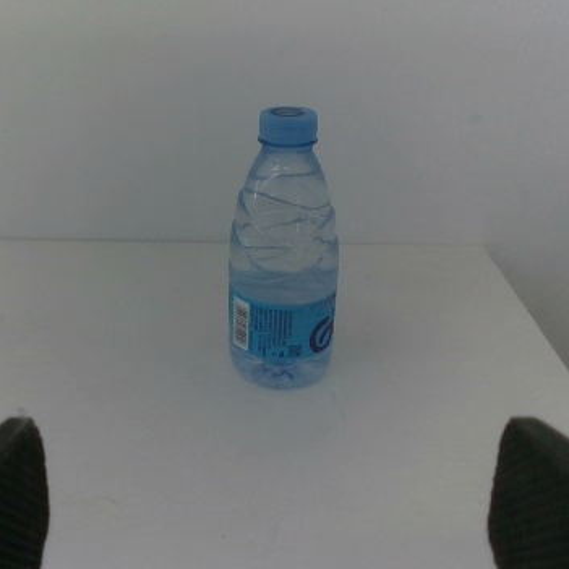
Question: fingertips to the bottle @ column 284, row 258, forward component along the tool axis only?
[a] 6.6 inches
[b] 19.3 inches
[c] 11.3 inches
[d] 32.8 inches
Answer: c

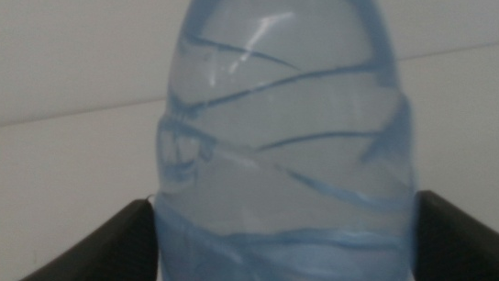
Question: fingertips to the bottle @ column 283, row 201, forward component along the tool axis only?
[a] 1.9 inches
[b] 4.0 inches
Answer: b

